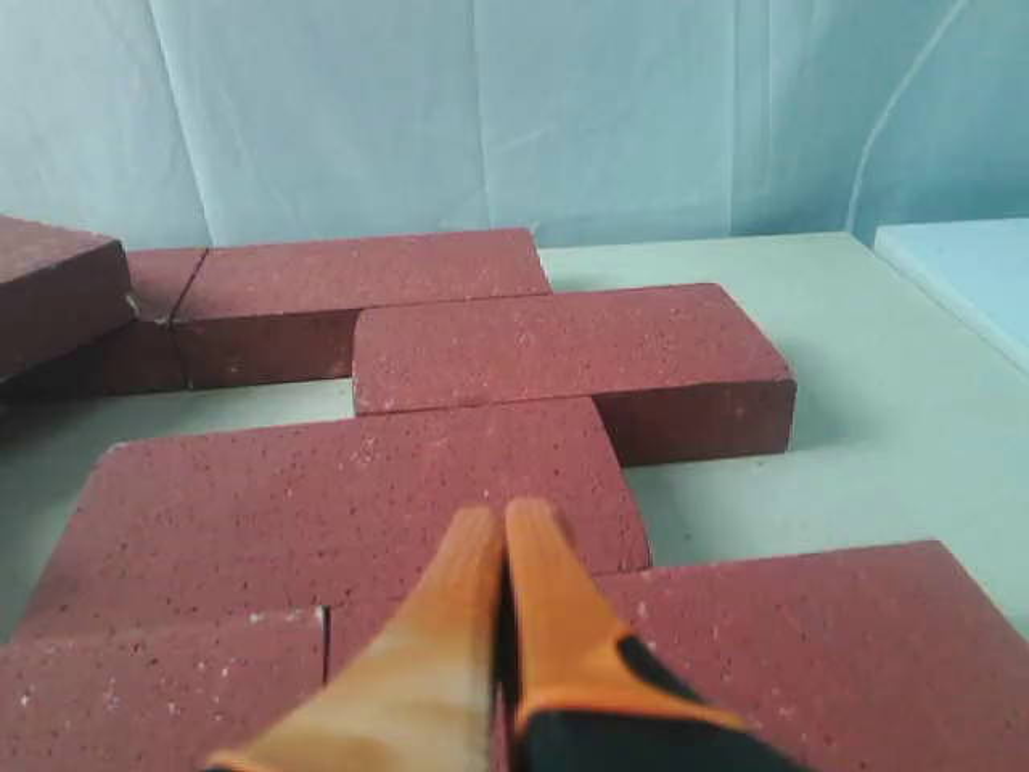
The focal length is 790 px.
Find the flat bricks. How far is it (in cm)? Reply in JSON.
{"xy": [356, 491], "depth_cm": 34.6}
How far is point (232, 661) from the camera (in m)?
0.268
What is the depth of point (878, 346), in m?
0.538
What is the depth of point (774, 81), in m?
0.672
